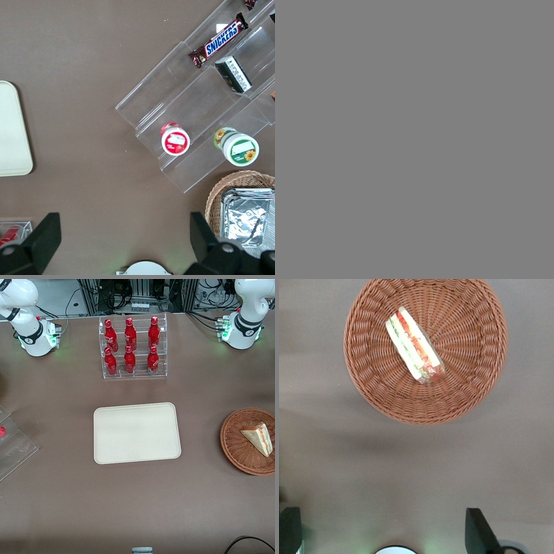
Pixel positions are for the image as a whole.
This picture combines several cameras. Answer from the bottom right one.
Lining up the fingers on the sandwich at (415, 346) means moving them three centimetres to the right and thirteen centimetres up.
The approach-axis offset between the TCP and the sandwich at (415, 346) is thirty-two centimetres.
